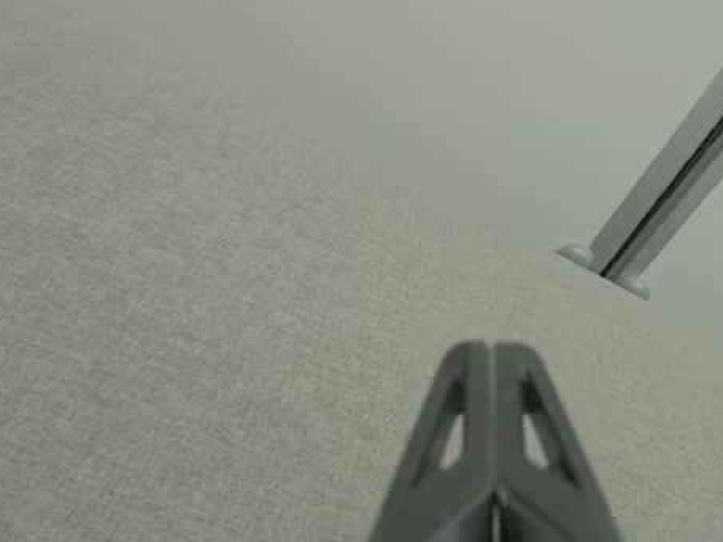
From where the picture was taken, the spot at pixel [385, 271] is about 13.3 in away.
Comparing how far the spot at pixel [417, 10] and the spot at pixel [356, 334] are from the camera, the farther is the spot at pixel [417, 10].
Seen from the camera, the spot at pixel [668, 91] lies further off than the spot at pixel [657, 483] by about 15.6 in.
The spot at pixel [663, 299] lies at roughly 31.3 in from the camera.
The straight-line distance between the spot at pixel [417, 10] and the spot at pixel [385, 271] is 16.9 in.
